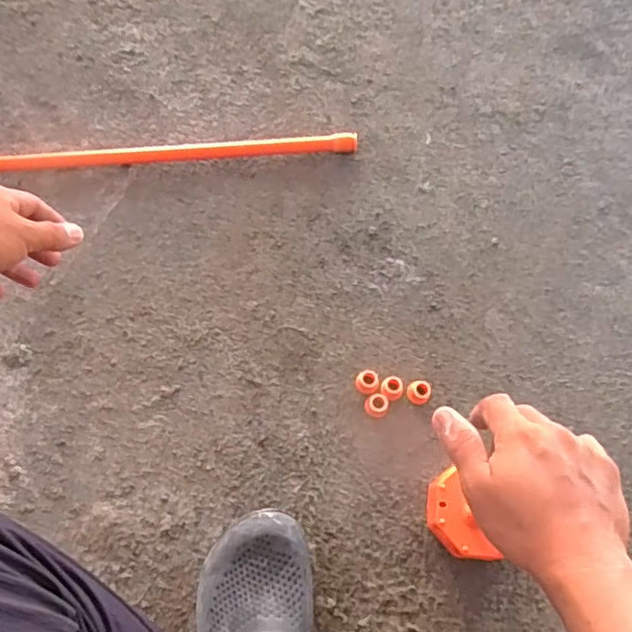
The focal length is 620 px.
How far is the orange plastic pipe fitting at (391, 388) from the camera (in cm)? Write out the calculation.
Opposite edges: (391, 375), (391, 401)
Actual size ≈ 3.0 cm
Apparent size = 401 − 375 = 26 px
Distance = focal length × actual size / apparent size = 620 × 3.0 / 26 = 71.5 cm
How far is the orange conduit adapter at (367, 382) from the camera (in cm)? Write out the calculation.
Opposite edges: (366, 369), (366, 395)
Actual size ≈ 3.1 cm
Apparent size = 395 − 369 = 26 px
Distance = focal length × actual size / apparent size = 620 × 3.1 / 26 = 73.9 cm
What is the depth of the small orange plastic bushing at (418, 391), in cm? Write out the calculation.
Opposite edges: (406, 392), (431, 392)
Actual size ≈ 3.0 cm
Apparent size = 431 − 406 = 25 px
Distance = focal length × actual size / apparent size = 620 × 3.0 / 25 = 74.4 cm
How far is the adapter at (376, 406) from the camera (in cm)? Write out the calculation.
Opposite edges: (364, 405), (389, 405)
Actual size ≈ 2.9 cm
Apparent size = 389 − 364 = 25 px
Distance = focal length × actual size / apparent size = 620 × 2.9 / 25 = 71.9 cm
